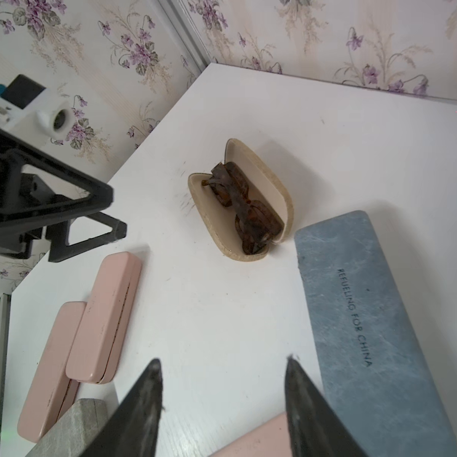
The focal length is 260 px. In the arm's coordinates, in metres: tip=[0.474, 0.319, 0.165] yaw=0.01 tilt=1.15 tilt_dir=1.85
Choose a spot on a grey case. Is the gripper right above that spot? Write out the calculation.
Grey case: pixel (381, 395)
Going straight down, the gripper lands at: (315, 399)
Gap right in the image ≈ 0.049 m
Gap up in the image ≈ 0.000 m
Image right, in the arm's axes = (cos(yaw), sin(yaw)) = (cos(0.01), sin(0.01)) = (1.000, 0.010)
Image up, in the arm's axes = (-sin(yaw), cos(yaw)) = (-0.010, 1.000)
Move = gap right × image right + gap up × image up = 0.049 × (1.000, 0.010) + 0.000 × (-0.010, 1.000) = (0.049, 0.000) m
Goal = tip + move = (0.474, 0.319) + (0.049, 0.000) = (0.523, 0.319) m
Distance to move = √(0.049² + 0.000²) = 0.049 m
Lined up (within 0.02 m)? 0.049 ≥ 0.02, so no
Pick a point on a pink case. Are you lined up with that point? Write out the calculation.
Pink case: pixel (92, 364)
Going straight down, the gripper lands at: (315, 399)
Gap right in the image ≈ -0.257 m
Gap up in the image ≈ 0.037 m
Image right, in the arm's axes = (cos(yaw), sin(yaw)) = (cos(0.01), sin(0.01)) = (1.000, 0.010)
Image up, in the arm's axes = (-sin(yaw), cos(yaw)) = (-0.010, 1.000)
Move = gap right × image right + gap up × image up = -0.257 × (1.000, 0.010) + 0.037 × (-0.010, 1.000) = (-0.257, 0.034) m
Goal = tip + move = (0.474, 0.319) + (-0.257, 0.034) = (0.217, 0.353) m
Distance to move = √((-0.257)² + 0.034²) = 0.259 m
Lined up (within 0.02 m)? 0.259 ≥ 0.02, so no
